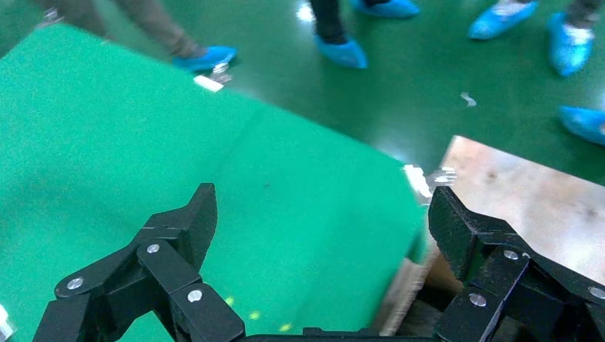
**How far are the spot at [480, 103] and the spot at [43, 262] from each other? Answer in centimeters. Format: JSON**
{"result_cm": 159.8}

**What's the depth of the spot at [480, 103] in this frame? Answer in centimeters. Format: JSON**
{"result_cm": 146.7}

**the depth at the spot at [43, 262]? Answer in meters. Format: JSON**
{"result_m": 0.672}

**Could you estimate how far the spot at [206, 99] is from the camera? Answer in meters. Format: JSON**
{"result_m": 0.740}

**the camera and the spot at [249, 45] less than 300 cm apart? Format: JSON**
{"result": true}

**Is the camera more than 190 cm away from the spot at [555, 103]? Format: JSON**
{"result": false}

